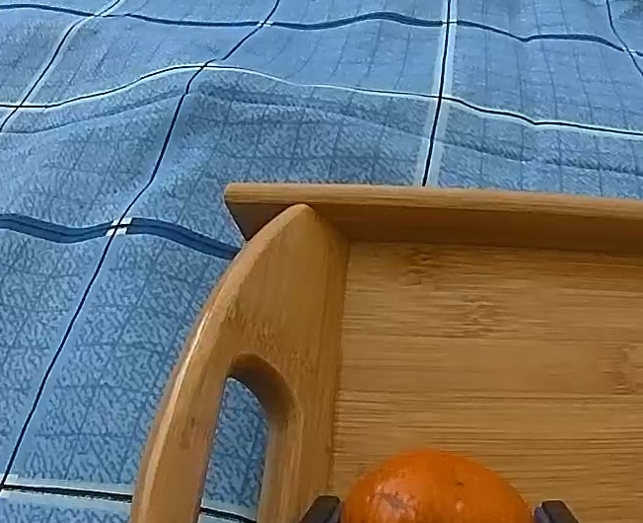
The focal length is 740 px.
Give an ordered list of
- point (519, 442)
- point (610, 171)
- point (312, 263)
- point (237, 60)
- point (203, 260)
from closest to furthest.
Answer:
point (519, 442)
point (312, 263)
point (203, 260)
point (610, 171)
point (237, 60)

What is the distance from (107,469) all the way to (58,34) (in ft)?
1.000

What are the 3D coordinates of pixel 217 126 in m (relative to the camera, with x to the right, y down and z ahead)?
(-0.045, -0.057, 0.309)

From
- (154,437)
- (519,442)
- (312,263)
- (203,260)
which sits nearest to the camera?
(154,437)

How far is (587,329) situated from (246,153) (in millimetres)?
154

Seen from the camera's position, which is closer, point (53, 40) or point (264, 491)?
point (264, 491)

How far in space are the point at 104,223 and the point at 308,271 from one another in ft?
0.301

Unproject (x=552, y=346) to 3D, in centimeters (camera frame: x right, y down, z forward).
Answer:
(6.9, 2.5, 21.3)

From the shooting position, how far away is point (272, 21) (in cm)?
43.1

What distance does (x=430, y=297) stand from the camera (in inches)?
9.11

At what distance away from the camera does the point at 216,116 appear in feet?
1.025

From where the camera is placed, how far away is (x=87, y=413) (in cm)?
20.5

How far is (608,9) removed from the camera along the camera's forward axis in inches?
17.12

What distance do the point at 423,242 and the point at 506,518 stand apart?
5.45 inches

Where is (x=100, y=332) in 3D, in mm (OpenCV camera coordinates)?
(-72, 21, 231)

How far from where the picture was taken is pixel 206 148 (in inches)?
11.89

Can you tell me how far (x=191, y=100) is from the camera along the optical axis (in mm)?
315

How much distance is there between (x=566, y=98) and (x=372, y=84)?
95mm

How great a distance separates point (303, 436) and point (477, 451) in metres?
0.046

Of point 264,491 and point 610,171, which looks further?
point 610,171

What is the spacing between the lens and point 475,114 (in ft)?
1.054

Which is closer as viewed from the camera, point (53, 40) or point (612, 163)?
point (612, 163)

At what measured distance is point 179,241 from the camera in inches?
10.26
